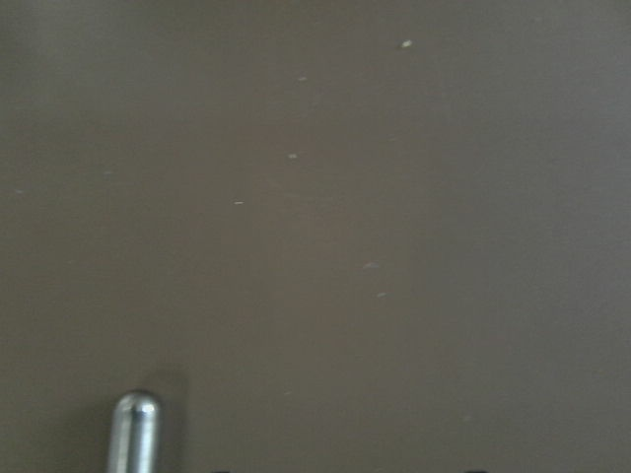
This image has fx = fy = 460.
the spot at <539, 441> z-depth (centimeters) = 24.7
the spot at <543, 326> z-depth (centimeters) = 25.2
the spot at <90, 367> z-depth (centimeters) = 25.1
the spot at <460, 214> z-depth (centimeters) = 25.7
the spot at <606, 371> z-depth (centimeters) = 24.9
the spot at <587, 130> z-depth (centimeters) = 26.0
